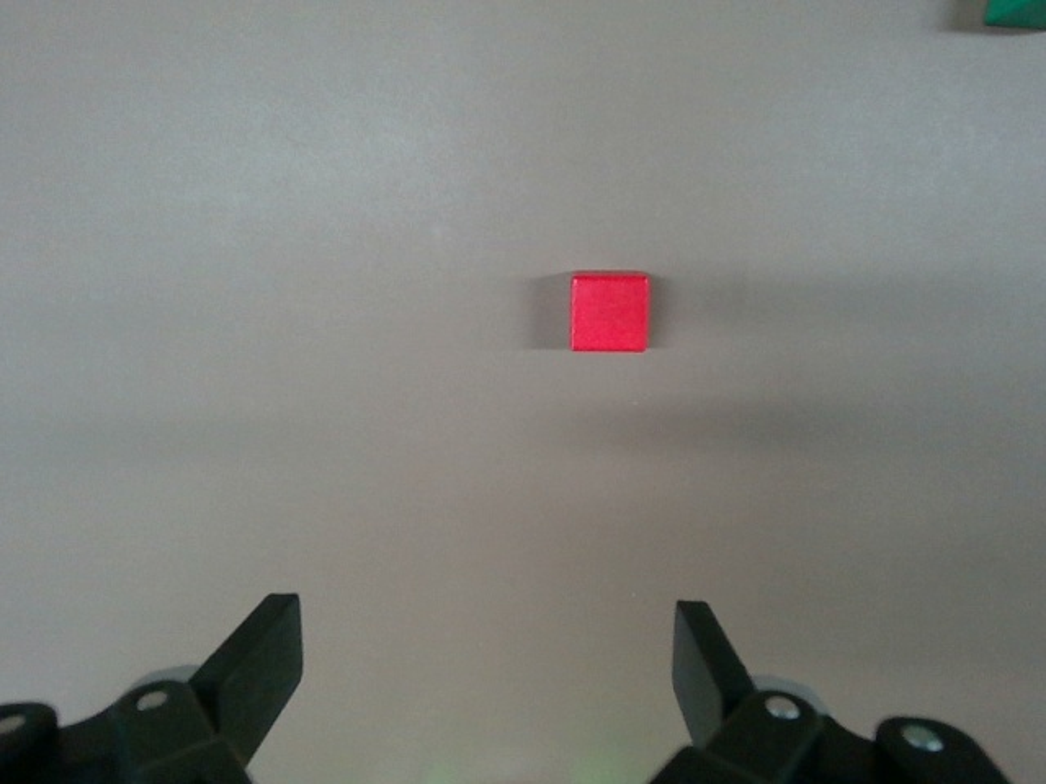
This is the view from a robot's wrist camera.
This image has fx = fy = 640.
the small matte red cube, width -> About 2.0 in
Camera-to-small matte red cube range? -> About 16.2 in
